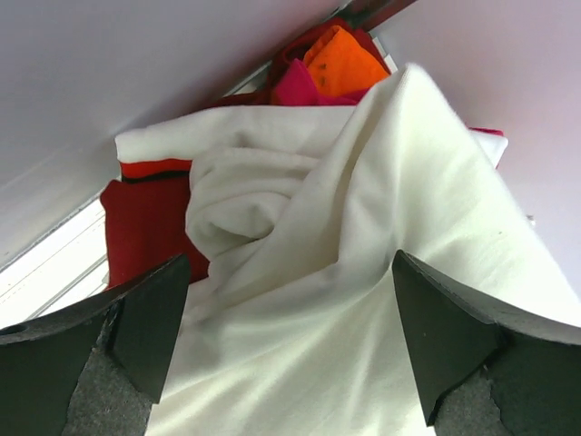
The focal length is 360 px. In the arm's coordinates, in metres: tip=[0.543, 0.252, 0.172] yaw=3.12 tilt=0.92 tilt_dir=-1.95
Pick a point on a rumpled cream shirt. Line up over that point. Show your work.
Rumpled cream shirt: pixel (363, 228)
Spot straight below the gripper: (291, 264)
Gap right in the picture ≈ 0.022 m
Gap up in the picture ≈ 0.015 m
Picture right, in the arm's axes = (cos(yaw), sin(yaw)) = (cos(3.12), sin(3.12)) = (-1.000, 0.022)
Picture up, in the arm's axes = (-sin(yaw), cos(yaw)) = (-0.022, -1.000)
Move = gap right * picture right + gap up * picture up = 0.022 * (-1.000, 0.022) + 0.015 * (-0.022, -1.000) = (-0.022, -0.015) m
Goal = tip + move = (0.543, 0.252) + (-0.022, -0.015) = (0.521, 0.237) m
Length of the move = sqrt((-0.022)^2 + (-0.015)^2) = 0.027 m
Lined up to begin with (within 0.02 m)? 0.027 >= 0.02, so no
